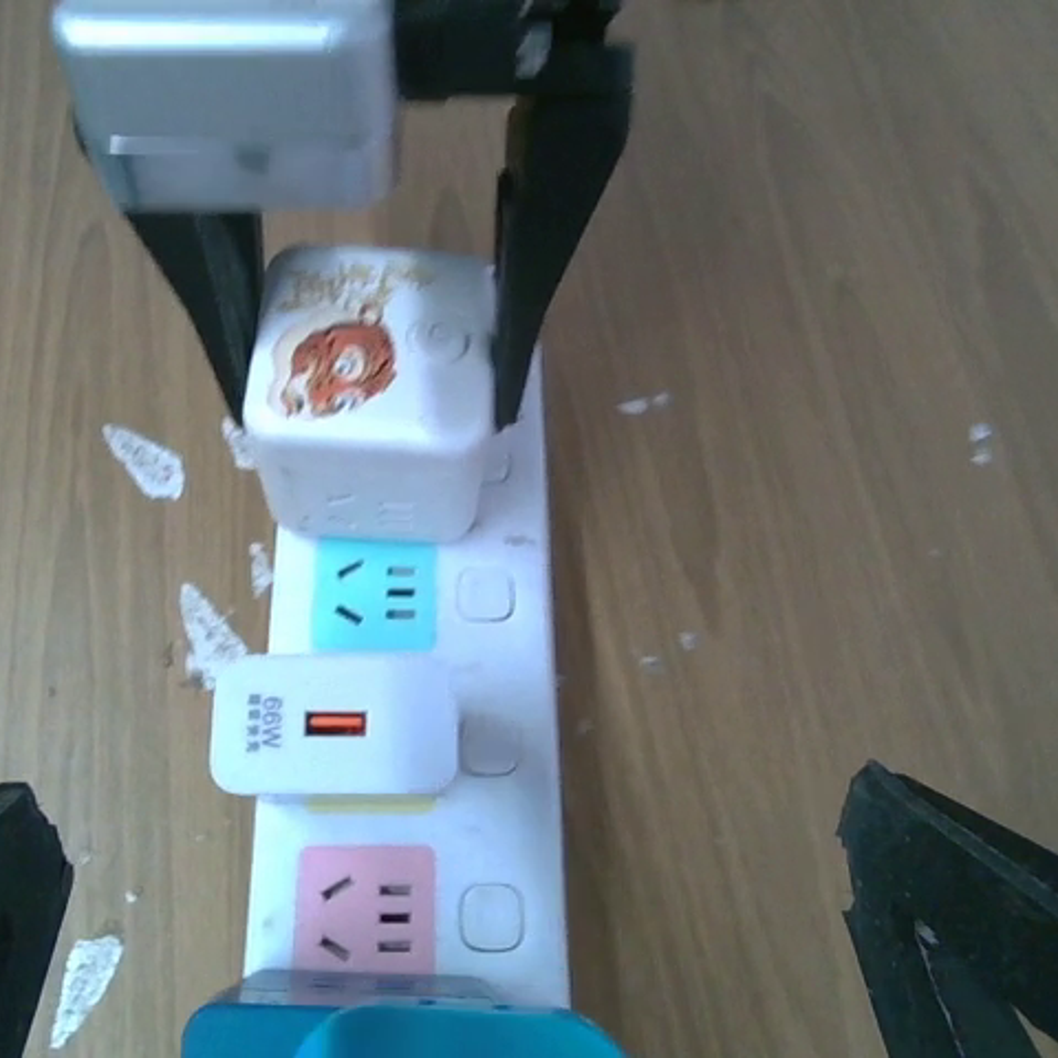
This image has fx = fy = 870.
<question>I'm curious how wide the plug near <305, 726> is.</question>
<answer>My estimate is 2.8 centimetres.</answer>
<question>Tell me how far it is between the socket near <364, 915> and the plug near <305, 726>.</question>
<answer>The distance is about 6.2 centimetres.</answer>
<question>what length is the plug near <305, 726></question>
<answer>5.0 centimetres end to end.</answer>
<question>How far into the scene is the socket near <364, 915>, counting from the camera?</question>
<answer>Its depth is about 20.8 centimetres.</answer>
